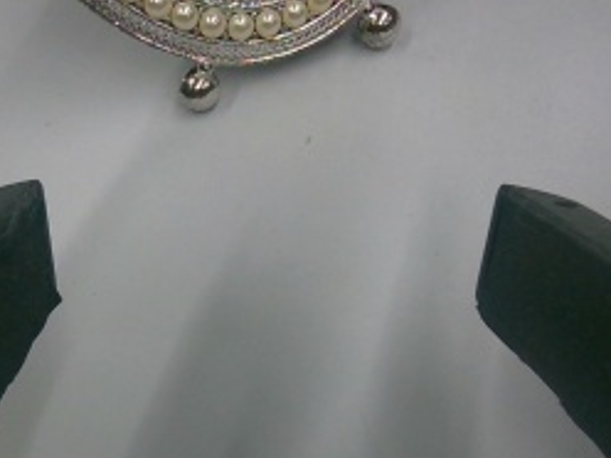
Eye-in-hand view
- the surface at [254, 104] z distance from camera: 0.160 m.
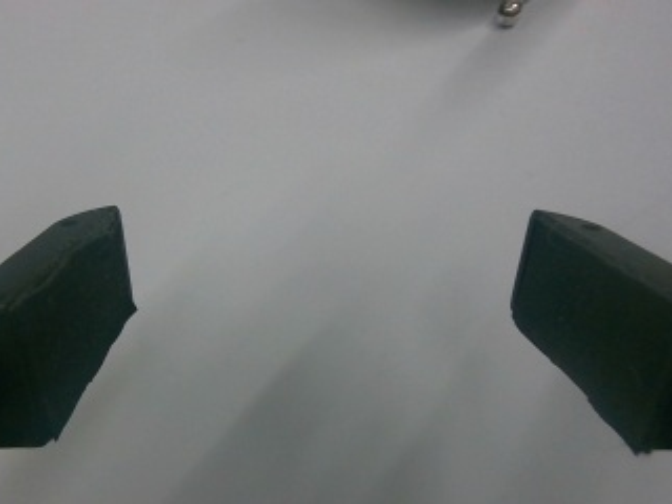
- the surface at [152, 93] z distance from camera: 0.209 m.
